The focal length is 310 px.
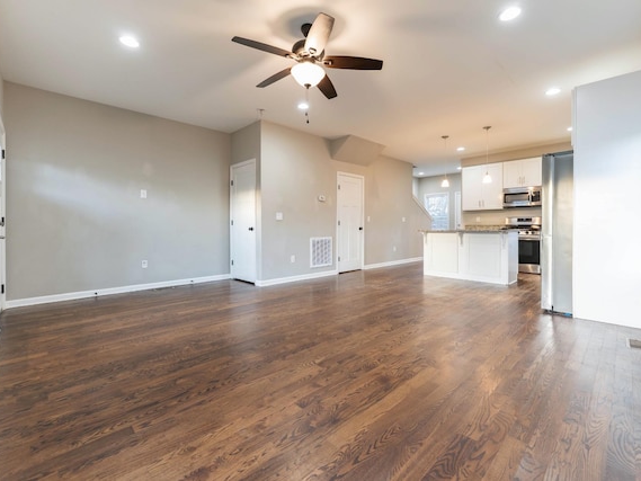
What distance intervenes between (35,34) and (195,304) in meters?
3.12

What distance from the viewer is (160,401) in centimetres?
182

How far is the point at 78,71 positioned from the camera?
3.61 m

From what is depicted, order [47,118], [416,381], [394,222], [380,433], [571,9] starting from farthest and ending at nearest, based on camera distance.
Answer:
[394,222] → [47,118] → [571,9] → [416,381] → [380,433]

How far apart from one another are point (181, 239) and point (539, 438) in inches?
209

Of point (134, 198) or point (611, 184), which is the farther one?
point (134, 198)

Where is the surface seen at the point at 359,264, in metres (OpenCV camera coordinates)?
(0.91, 0.54, 7.05)

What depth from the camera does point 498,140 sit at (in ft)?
20.7

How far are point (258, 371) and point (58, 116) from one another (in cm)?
449

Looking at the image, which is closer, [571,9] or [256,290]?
[571,9]

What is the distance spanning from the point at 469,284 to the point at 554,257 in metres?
1.76

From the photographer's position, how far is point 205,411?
1.71m

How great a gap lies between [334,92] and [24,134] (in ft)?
13.0

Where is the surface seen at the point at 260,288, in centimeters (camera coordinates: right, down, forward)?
(-96, 78, 503)

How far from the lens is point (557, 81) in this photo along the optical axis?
3776mm

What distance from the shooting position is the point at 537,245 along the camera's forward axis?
242 inches

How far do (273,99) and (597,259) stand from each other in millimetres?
4273

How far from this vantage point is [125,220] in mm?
4789

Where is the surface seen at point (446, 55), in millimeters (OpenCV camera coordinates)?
(1315, -1922, 3197)

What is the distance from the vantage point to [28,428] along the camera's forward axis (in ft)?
5.19

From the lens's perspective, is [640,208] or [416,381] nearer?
[416,381]

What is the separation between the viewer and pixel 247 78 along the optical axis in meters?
3.75

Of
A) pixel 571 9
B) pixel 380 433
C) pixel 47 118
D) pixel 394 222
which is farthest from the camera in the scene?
pixel 394 222
